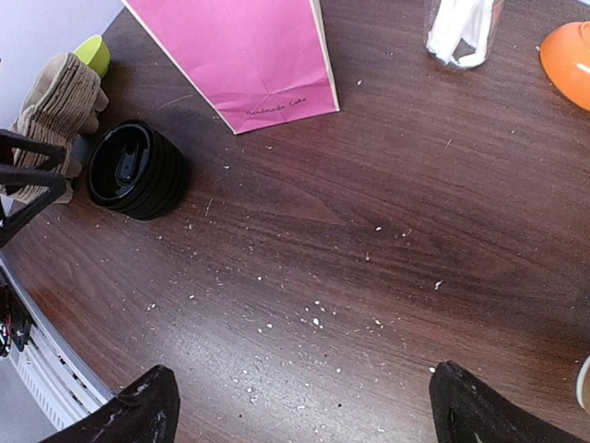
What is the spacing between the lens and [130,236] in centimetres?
32.0

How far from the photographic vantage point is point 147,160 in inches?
9.72

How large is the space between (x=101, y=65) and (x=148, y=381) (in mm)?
539

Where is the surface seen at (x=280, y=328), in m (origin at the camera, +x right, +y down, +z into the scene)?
(-0.016, 0.091, 0.251)

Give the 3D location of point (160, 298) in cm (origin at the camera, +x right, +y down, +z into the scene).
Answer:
(-14.0, 8.0, 28.9)

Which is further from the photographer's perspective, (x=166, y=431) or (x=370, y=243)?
(x=370, y=243)

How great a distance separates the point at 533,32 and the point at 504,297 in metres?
0.314

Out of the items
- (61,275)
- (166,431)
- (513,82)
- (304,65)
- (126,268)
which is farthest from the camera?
(61,275)

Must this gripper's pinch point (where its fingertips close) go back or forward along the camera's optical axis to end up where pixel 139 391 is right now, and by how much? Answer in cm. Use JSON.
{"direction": "back", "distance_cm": 1.9}

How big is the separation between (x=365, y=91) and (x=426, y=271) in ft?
0.592

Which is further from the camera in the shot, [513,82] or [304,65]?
[513,82]

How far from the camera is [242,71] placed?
22.1 cm

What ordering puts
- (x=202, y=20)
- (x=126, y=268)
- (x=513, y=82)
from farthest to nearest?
(x=126, y=268) > (x=513, y=82) > (x=202, y=20)

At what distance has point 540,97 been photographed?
0.780ft

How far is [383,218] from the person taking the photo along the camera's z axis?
0.253 m

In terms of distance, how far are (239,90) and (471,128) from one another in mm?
210

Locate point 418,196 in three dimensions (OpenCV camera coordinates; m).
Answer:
(0.100, -0.019, 0.249)

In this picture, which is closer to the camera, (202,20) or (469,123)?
(202,20)

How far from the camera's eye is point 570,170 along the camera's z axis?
214 millimetres

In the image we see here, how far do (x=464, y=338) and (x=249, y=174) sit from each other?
9.44 inches

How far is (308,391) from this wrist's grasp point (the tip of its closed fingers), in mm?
163

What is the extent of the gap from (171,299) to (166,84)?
0.929 ft

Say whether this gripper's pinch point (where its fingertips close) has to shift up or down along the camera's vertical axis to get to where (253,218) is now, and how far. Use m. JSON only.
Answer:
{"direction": "up", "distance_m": 0.055}

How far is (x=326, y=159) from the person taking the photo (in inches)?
11.04

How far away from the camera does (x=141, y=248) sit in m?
0.311

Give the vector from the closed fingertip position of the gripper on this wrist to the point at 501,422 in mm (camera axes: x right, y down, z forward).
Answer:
(47, -6, -39)

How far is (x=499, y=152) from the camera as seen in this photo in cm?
23.8
